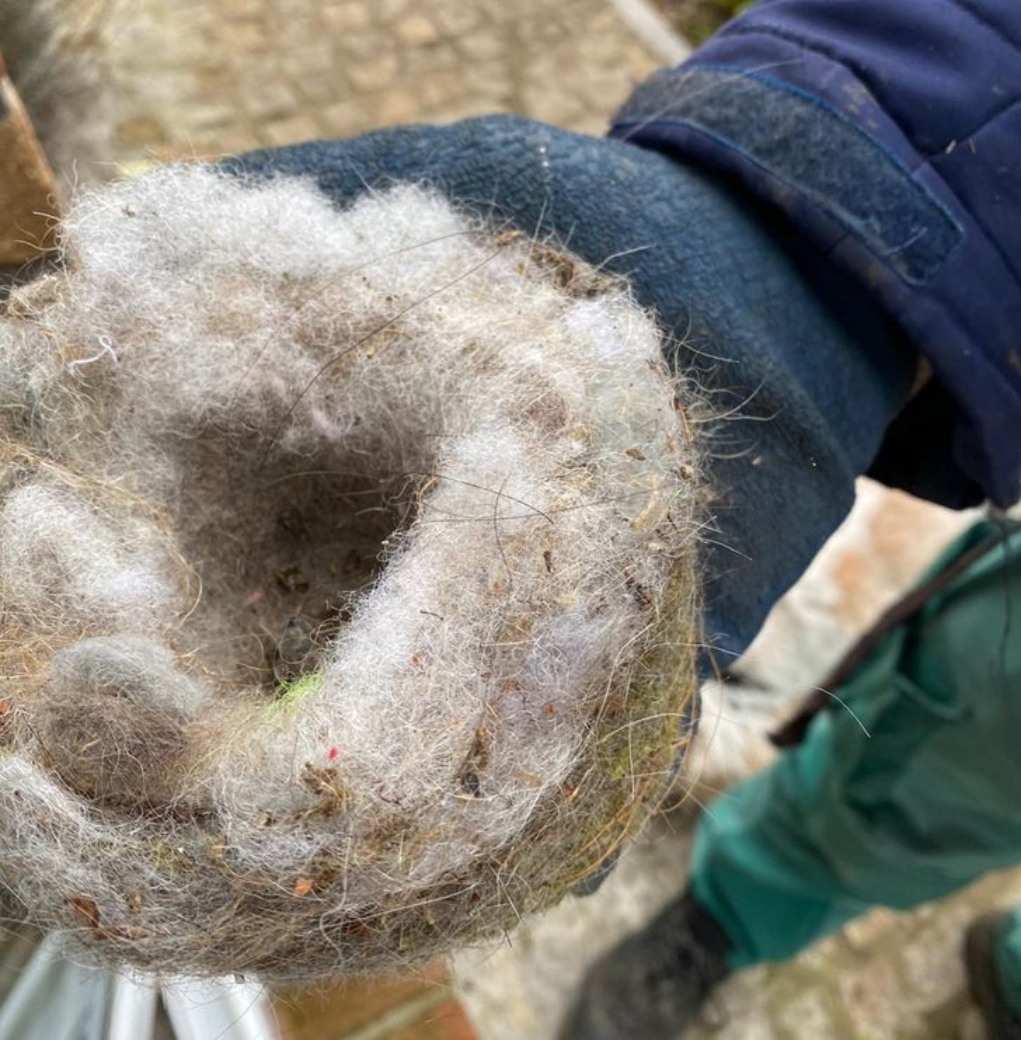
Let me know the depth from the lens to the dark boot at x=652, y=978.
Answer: The camera is 100.8 cm from the dark boot at x=652, y=978.
